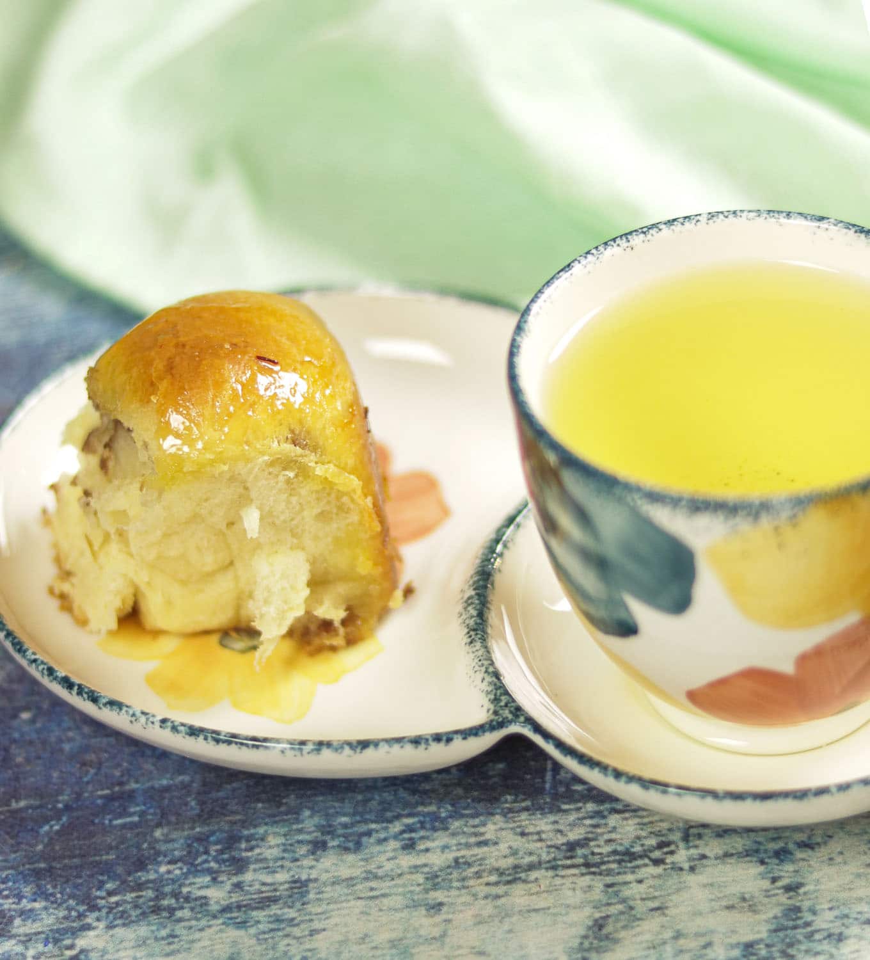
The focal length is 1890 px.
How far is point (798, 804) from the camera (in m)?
0.291
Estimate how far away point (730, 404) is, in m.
0.322
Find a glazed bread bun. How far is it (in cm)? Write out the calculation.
Location: (226, 481)
Endpoints: (180, 303), (268, 651)
Apparent size = √((268 − 180)² + (651 − 303)²) = 359 px
True size ≈ 6.8 cm
Distance from the camera = focal length × true size / apparent size = 1890 × 6.8 / 359 = 35.8 cm
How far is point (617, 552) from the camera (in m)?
0.292
